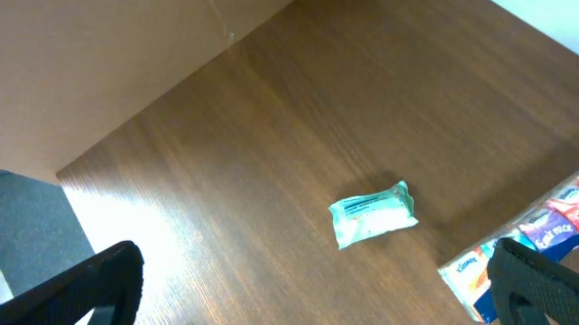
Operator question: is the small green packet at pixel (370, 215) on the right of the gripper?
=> yes
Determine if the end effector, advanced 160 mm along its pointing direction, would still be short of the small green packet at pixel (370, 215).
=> yes
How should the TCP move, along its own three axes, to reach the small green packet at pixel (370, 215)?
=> 56 mm right, 216 mm down and 290 mm forward
